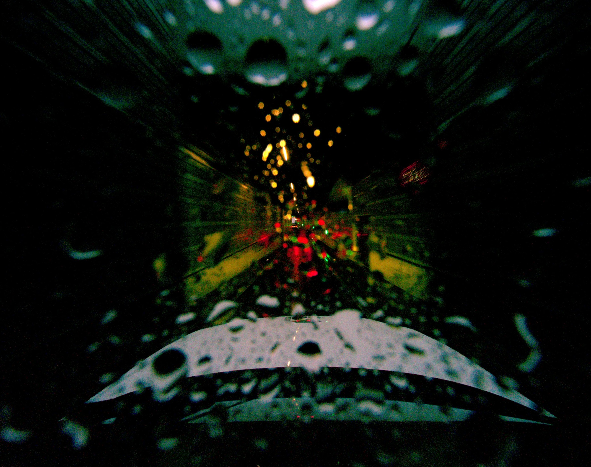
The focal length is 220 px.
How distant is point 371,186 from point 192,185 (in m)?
5.66

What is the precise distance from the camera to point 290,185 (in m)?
16.2

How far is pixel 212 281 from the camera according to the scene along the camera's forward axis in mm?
5716

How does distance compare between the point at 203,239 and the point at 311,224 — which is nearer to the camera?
the point at 203,239

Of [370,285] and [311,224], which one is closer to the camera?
[370,285]

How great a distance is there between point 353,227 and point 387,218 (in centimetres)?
434

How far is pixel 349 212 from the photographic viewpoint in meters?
11.2

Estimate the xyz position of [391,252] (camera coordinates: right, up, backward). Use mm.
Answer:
(2556, -561, -6184)

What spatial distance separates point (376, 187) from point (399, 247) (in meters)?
2.55

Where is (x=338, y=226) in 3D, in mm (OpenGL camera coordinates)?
(2588, 401, -14779)

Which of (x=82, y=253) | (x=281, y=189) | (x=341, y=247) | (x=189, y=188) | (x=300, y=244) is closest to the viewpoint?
(x=82, y=253)

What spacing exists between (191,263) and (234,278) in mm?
2772

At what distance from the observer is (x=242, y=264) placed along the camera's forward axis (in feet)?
28.3

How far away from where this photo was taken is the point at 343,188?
12801mm

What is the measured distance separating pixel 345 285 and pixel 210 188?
14.9 ft

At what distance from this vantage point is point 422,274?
4.64m

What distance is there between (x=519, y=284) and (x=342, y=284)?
4234 mm

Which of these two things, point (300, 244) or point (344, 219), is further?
point (300, 244)

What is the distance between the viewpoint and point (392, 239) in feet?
20.0

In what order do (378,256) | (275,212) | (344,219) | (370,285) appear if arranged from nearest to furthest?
(370,285) → (378,256) → (344,219) → (275,212)

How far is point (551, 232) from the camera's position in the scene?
221 cm

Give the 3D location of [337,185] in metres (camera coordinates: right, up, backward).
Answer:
(2.48, 3.08, -14.65)

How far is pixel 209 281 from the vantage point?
5524 mm
